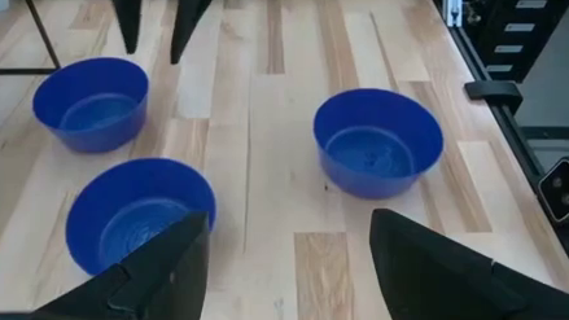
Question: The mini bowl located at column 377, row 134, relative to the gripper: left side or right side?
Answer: right

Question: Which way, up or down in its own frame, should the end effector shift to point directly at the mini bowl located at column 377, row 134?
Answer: down

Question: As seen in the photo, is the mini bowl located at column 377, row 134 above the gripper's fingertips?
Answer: yes

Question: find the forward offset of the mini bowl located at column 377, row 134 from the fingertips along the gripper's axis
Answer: roughly 34.0 cm

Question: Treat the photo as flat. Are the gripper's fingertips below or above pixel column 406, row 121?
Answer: below

